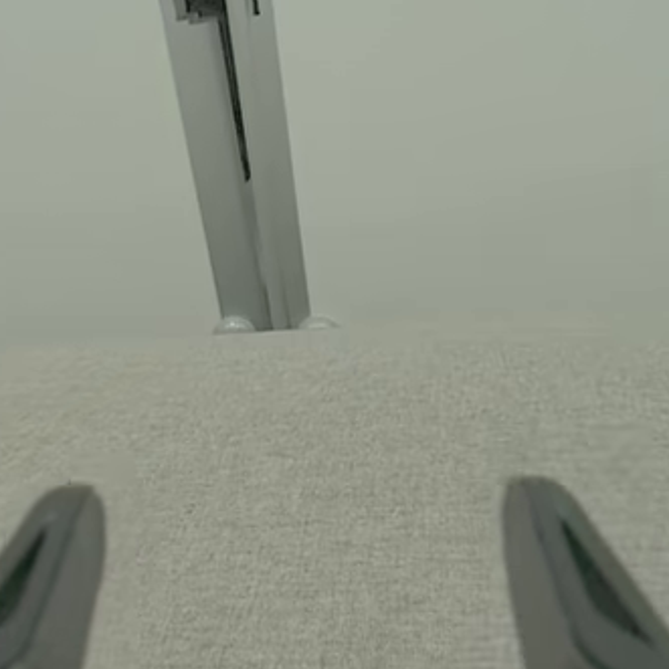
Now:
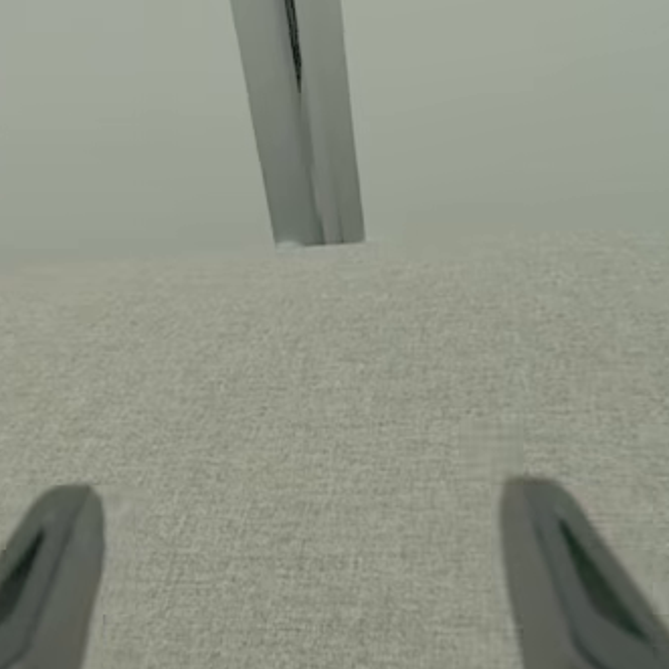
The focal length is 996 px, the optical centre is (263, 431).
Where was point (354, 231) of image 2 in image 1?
[300, 309]
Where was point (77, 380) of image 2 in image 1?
[8, 475]
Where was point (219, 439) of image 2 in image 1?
[146, 538]
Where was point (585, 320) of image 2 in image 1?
[509, 414]
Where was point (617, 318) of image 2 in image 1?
[540, 413]
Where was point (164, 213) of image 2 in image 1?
[112, 290]
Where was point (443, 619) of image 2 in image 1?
out of view
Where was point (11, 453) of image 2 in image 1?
out of view
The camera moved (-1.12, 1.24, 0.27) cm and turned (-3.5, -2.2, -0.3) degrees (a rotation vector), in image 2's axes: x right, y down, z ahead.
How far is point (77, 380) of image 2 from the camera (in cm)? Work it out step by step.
Match in image 1: (8, 475)
Lens distortion: small
Without the rotation = (8, 475) rotated by (3.5, 2.2, 0.3) degrees = (49, 413)
Parallax in y = 413 - 380 = 33 px
Pixels from centre = 413 - 431 = -18 px
Depth = (focal length * move down - pixels from centre * move ahead) / parallax = (996 * 1.24 - (-18) * 0.27) / 33 = (1235.04 - (-4.86)) / 33 = 1239.9 / 33 = 37.6 cm
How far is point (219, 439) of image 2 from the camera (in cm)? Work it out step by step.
Match in image 1: (146, 538)
Lens distortion: small
Without the rotation = (146, 538) rotated by (3.5, 2.2, 0.3) degrees = (185, 476)
Parallax in y = 476 - 439 = 37 px
Pixels from centre = 476 - 431 = 45 px
Depth = (focal length * move down - pixels from centre * move ahead) / parallax = (996 * 1.24 - 45 * 0.27) / 37 = (1235.04 - 12.15) / 37 = 1222.89 / 37 = 33.1 cm
